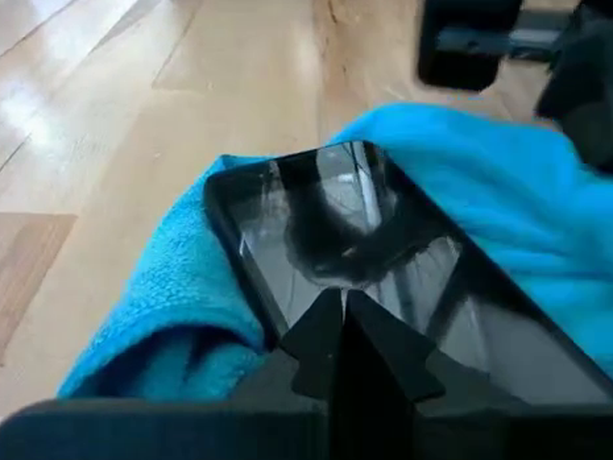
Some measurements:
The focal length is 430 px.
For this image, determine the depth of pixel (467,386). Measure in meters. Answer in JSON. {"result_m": 0.061}
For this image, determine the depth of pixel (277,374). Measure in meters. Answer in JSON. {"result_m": 0.064}
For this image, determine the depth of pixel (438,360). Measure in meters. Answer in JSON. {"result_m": 0.069}
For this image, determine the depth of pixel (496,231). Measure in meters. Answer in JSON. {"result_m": 0.164}
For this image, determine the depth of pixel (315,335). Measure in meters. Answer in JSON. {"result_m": 0.078}
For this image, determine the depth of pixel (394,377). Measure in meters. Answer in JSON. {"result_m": 0.065}
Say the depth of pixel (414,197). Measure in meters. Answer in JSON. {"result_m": 0.164}
